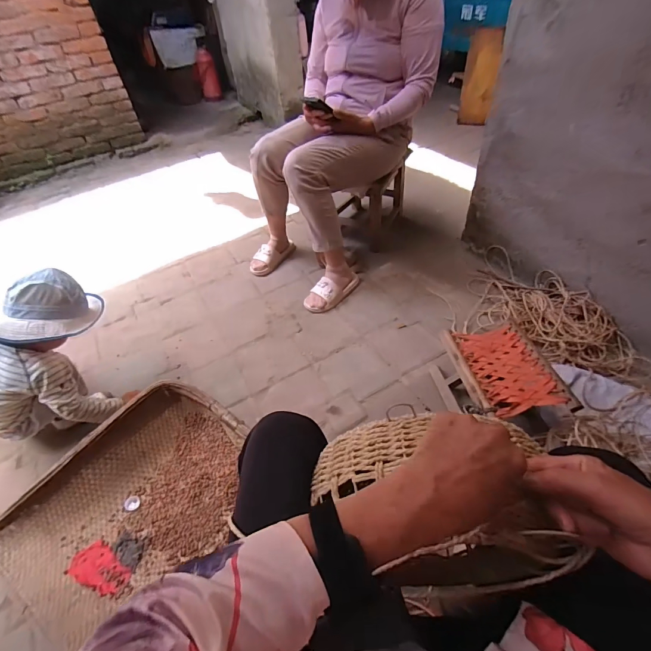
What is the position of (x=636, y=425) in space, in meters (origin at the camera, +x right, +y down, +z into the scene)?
(0.813, 0.263, 0.953)

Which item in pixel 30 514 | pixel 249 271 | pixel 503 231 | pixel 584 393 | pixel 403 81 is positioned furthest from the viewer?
pixel 249 271

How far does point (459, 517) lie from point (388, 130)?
128.1 centimetres

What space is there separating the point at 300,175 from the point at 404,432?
3.184 feet

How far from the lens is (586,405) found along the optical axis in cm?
106.5

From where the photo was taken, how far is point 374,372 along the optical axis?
1.167 metres

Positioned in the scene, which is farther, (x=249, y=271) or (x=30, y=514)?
(x=249, y=271)

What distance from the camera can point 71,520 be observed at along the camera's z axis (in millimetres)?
885

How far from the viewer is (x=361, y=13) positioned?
1.187m

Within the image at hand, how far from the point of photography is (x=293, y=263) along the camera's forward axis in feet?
5.274

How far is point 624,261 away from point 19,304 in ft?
5.448

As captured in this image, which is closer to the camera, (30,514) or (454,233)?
(30,514)

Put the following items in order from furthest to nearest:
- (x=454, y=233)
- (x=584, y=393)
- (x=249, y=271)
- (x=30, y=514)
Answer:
(x=454, y=233), (x=249, y=271), (x=584, y=393), (x=30, y=514)

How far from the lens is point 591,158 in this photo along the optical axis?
103.8 cm

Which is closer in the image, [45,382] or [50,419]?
[45,382]

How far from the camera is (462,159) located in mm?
2303

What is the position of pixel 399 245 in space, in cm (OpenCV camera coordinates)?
(34.4, -37.5, 170.3)

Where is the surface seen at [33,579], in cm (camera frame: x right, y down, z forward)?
(-65.4, 57.0, 81.6)

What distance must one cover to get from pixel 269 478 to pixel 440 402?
27.22 inches

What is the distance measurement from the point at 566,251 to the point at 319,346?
0.902 meters

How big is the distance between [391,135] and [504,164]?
40.0 centimetres

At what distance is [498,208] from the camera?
1357 millimetres

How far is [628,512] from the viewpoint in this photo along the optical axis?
0.282m
